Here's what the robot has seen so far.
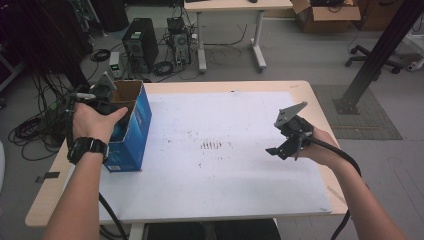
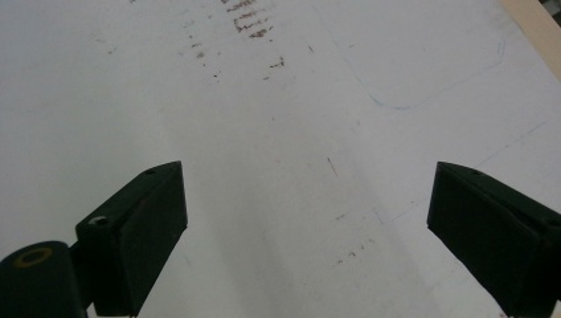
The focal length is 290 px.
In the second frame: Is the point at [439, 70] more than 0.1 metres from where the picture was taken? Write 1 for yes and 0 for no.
1

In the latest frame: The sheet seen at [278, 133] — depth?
about 0.225 metres

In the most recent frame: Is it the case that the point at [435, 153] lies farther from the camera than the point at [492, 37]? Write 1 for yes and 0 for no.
0

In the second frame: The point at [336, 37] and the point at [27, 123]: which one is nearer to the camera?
the point at [27, 123]

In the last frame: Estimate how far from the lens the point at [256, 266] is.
about 0.196 metres

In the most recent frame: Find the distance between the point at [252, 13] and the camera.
about 0.253 metres

